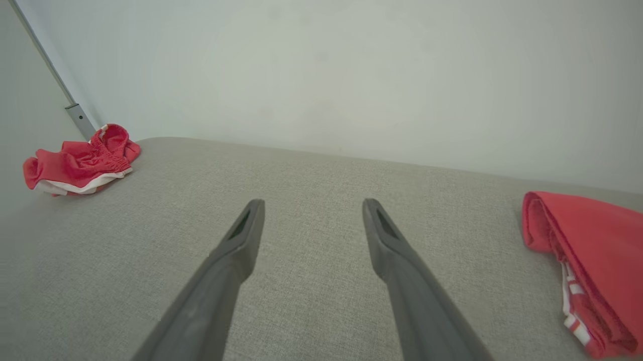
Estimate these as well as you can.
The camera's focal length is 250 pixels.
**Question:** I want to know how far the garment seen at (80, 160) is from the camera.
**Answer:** The camera sees the garment seen at (80, 160) at a depth of 40.6 cm.

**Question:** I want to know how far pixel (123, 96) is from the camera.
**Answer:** The camera sees pixel (123, 96) at a depth of 74.5 cm.

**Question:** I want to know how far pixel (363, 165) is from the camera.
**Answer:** The camera sees pixel (363, 165) at a depth of 39.0 cm.

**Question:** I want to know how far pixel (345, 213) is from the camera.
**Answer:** The camera sees pixel (345, 213) at a depth of 28.6 cm.

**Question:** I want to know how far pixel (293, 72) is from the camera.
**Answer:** The camera sees pixel (293, 72) at a depth of 51.2 cm.

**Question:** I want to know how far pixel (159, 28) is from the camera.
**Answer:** The camera sees pixel (159, 28) at a depth of 56.7 cm.

